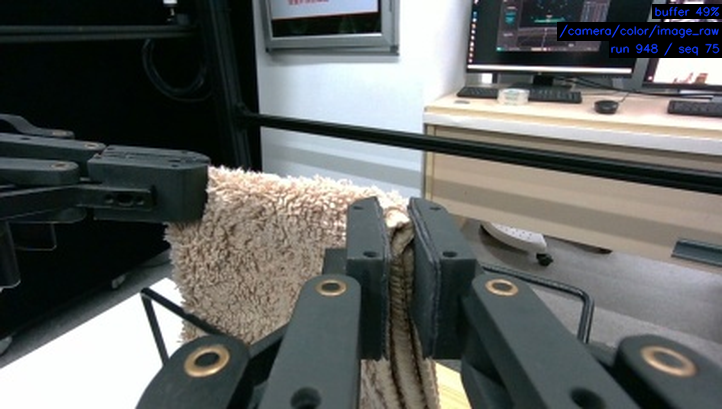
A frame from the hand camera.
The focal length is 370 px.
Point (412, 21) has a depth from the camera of 124 cm.
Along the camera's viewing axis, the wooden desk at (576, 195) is 121 cm out.
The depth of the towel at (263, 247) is 14 cm.
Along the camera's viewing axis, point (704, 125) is 100 cm out.
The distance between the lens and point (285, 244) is 14 cm.
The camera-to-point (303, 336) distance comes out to 5 cm.
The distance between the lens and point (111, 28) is 112 cm.
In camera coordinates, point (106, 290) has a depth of 160 cm.
